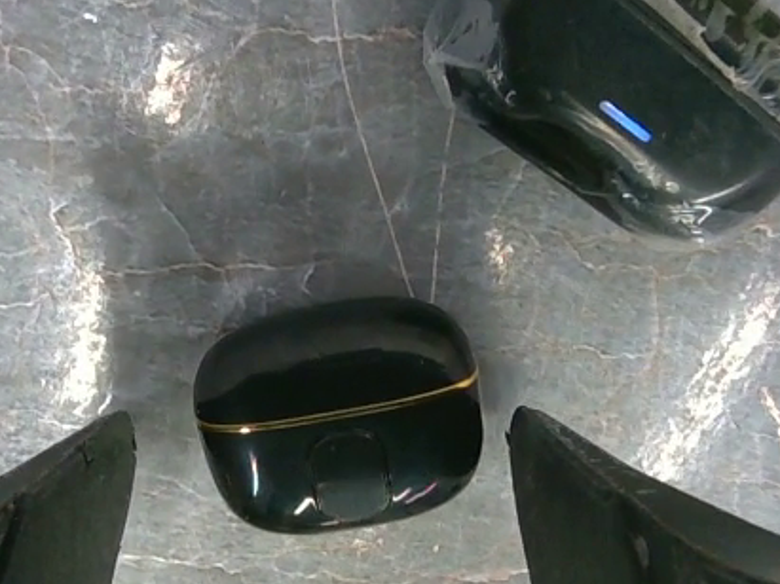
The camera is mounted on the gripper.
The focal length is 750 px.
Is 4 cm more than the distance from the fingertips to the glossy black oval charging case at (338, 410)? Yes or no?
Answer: yes
